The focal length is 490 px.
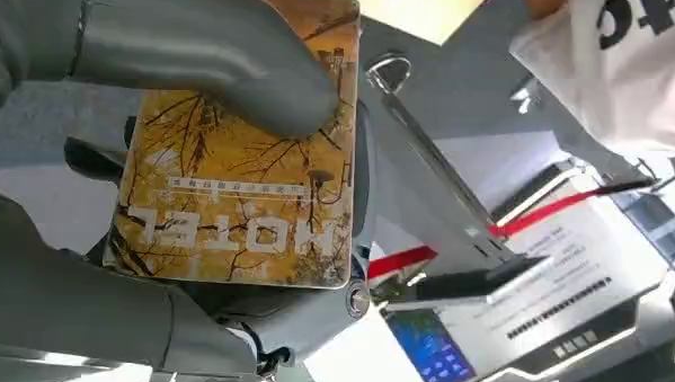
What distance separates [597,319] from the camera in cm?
699.3

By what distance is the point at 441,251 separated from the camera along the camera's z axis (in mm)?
1399

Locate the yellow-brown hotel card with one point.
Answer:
(240, 180)

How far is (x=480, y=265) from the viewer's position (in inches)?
52.79

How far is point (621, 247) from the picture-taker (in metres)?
6.855

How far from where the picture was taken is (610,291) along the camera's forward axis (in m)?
6.897

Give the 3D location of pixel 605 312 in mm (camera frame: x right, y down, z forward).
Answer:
(3783, 1721, 6939)

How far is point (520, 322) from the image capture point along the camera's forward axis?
24.713 ft

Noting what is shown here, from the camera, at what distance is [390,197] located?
1.484 m

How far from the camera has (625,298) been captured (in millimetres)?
6810

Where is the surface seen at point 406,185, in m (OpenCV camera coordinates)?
(0.201, -0.017, 1.447)
